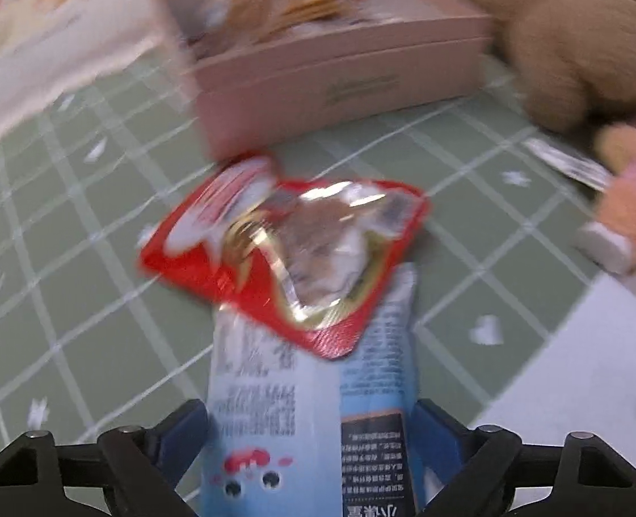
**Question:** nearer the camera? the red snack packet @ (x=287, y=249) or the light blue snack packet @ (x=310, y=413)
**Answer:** the light blue snack packet

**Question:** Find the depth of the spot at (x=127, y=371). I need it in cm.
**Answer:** 17.4 cm

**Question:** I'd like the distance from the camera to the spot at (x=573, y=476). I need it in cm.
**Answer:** 6.6 cm

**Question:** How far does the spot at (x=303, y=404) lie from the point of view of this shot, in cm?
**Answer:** 13.8 cm

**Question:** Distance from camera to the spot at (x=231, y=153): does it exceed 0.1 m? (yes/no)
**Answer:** yes

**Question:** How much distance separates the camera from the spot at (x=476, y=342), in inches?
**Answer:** 7.0 in

